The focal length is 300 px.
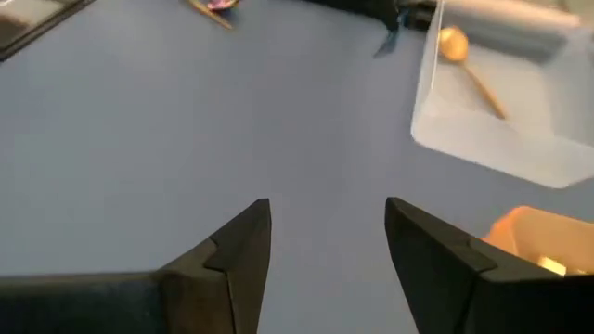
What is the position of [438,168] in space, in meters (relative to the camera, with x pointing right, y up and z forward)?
(0.149, -0.002, 0.314)

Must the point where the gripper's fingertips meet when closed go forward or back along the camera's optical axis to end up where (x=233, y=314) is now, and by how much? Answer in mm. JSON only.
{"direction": "back", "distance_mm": 44}

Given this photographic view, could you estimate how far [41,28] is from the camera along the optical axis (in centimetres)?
38.5

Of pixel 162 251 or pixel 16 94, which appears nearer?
pixel 162 251

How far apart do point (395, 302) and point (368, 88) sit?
0.249 metres

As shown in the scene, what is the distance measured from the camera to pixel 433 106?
286 mm

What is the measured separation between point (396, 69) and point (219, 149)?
0.262 metres

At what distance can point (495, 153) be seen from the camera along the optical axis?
0.992 feet

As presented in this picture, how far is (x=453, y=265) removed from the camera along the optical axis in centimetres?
6.5

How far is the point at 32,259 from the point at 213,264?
0.835 feet

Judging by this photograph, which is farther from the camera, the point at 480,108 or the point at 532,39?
the point at 532,39

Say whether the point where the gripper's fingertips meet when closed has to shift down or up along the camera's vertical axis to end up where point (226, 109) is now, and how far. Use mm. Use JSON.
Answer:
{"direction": "up", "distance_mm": 82}

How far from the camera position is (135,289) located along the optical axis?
35mm

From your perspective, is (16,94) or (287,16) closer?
(16,94)

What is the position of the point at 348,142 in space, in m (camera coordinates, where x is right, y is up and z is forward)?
(0.056, 0.026, 0.324)

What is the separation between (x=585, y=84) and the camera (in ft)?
1.169

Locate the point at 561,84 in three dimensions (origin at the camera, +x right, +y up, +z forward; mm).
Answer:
(351, 107, 393)

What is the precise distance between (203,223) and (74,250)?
0.100 metres

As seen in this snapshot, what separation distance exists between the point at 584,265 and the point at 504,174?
4.08 inches

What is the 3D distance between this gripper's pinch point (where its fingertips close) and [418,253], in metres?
0.037

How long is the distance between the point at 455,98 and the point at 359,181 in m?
0.192

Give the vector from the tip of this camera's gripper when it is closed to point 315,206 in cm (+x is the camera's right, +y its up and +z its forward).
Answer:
(0.7, -1.8, 16.7)

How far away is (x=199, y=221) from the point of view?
0.258m

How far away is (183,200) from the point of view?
0.268 m

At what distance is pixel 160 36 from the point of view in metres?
0.399

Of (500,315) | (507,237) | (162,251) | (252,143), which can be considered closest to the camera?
(500,315)

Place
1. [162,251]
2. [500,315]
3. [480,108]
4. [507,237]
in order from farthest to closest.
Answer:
1. [480,108]
2. [162,251]
3. [507,237]
4. [500,315]
